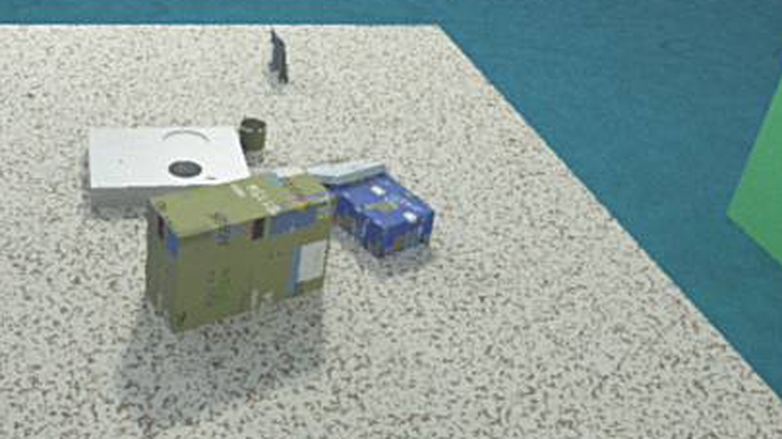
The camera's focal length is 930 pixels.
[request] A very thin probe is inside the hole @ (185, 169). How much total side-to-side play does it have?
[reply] 4 cm.
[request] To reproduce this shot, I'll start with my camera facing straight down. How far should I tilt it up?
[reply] 56°.
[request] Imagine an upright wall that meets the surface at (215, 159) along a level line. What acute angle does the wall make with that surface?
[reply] 90°.
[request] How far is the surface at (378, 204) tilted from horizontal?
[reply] 0°.
